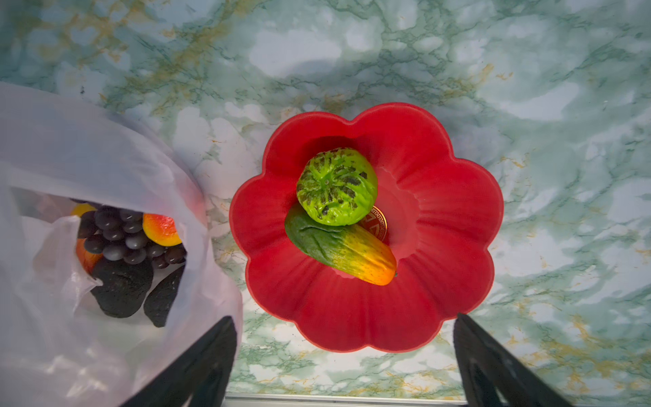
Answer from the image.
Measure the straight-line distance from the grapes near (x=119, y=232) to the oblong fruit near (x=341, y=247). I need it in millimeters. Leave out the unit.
229
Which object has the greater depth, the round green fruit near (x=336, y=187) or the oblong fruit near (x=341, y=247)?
oblong fruit
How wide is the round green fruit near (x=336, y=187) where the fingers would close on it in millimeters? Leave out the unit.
65
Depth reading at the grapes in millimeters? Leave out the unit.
232
